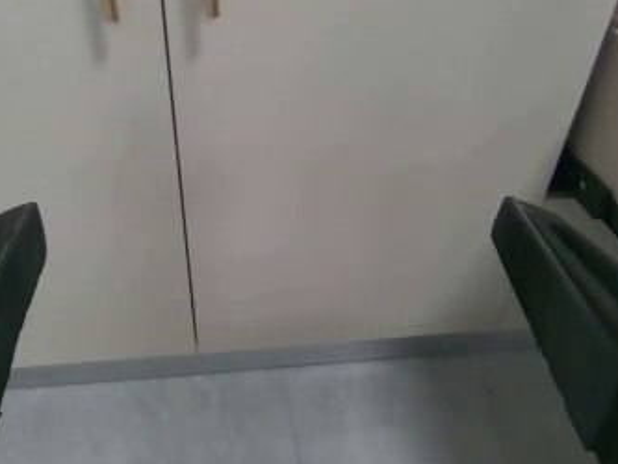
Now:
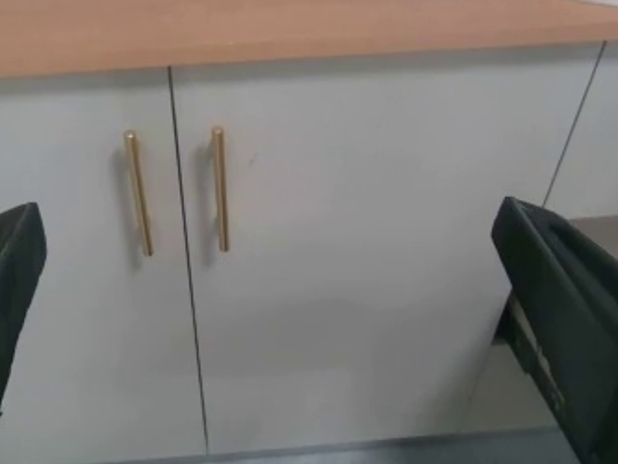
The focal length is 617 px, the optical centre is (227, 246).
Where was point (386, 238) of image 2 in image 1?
[422, 18]
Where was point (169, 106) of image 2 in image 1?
out of view
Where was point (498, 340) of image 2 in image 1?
[553, 191]
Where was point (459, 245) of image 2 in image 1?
[514, 34]
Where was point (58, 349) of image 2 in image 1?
[7, 187]
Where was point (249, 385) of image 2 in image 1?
[247, 251]
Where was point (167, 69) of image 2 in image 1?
out of view
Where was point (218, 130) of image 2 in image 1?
out of view
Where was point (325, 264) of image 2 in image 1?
[343, 59]
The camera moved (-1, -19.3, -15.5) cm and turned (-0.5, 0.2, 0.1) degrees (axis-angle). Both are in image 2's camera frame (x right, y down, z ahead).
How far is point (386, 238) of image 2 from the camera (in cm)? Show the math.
In image 1: (422, 18)
Lens distortion: small
With the camera's turn undone = (422, 18) rotated by (0.5, -0.2, -0.1) degrees = (420, 12)
Shift in y = 12 - 238 = -226 px
Pixels from centre = 12 - 246 = -234 px
Depth = (focal length * move down - pixels from centre * move ahead) / shift = (617 * (-19.3) - (-234) * (-15.5)) / (-226) = (-11908.1 - 3627) / (-226) = -15535.1 / (-226) = 68.7 cm
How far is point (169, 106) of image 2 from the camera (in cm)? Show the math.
In image 1: out of view, so can't triangulate
Depth by eye ~ 55.1 cm
